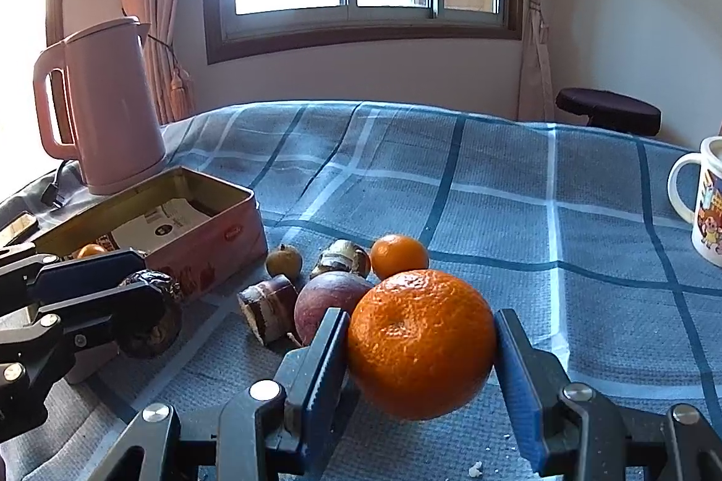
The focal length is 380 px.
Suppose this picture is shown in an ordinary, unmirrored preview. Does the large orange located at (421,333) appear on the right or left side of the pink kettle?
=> right
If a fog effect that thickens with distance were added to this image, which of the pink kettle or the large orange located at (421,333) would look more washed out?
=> the pink kettle
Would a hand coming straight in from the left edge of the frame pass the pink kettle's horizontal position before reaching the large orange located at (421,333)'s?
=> yes
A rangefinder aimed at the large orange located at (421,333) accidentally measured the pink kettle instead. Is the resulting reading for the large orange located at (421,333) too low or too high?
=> too high
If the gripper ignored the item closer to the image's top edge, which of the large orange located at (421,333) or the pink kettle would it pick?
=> the large orange
